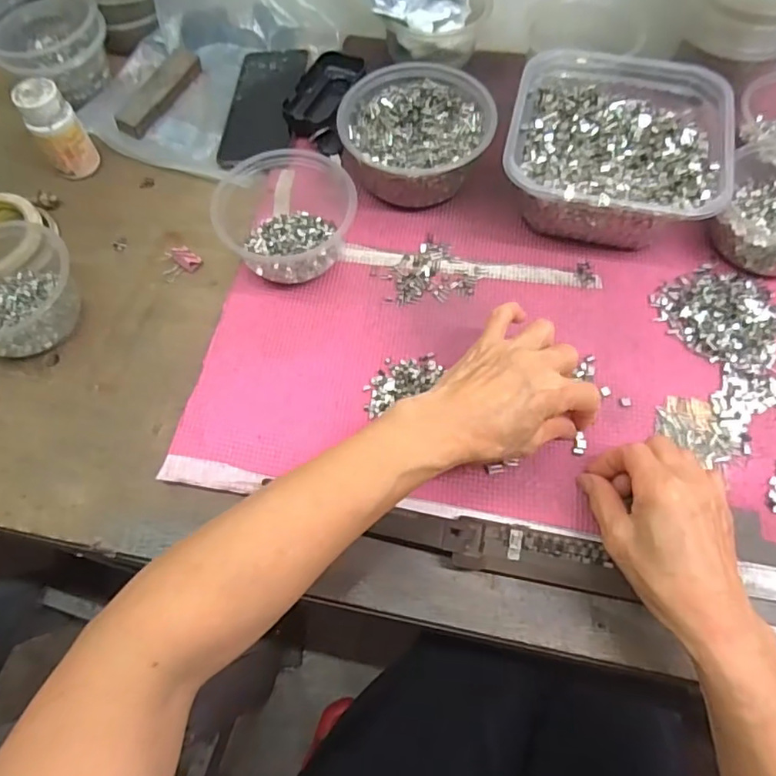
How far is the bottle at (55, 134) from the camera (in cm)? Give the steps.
Opposite edges: (24, 79), (87, 177)
Actual size ≈ 11.1 cm
Size in the image = √((87 − 24)² + (177 − 79)²) = 117 px
Focal length ≈ 560 px
Distance from the camera = focal length × actual size / size in the image = 560 × 11.1 / 117 = 53.1 cm
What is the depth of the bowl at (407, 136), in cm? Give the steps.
Opposite edges: (336, 125), (497, 125)
Actual size ≈ 14.8 cm
Size in the image = 497 − 336 = 161 px
Distance from the camera = focal length × actual size / size in the image = 560 × 14.8 / 161 = 51.5 cm
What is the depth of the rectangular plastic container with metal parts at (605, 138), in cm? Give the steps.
Opposite edges: (504, 147), (735, 147)
Actual size ≈ 20.4 cm
Size in the image = 735 − 504 = 231 px
Distance from the camera = focal length × actual size / size in the image = 560 × 20.4 / 231 = 49.5 cm
